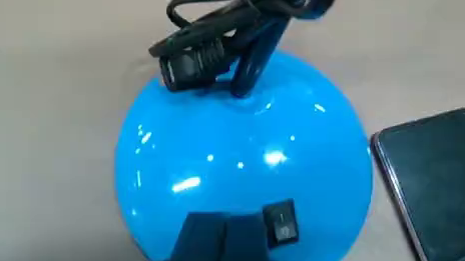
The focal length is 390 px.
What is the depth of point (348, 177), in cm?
21.4
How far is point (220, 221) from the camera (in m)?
0.13
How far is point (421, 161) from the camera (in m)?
0.23
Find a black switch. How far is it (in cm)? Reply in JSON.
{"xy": [282, 223], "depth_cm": 17.3}
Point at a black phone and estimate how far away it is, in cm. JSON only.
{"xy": [456, 221], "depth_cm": 21.8}
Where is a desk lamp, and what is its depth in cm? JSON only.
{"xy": [248, 159], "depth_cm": 21.3}
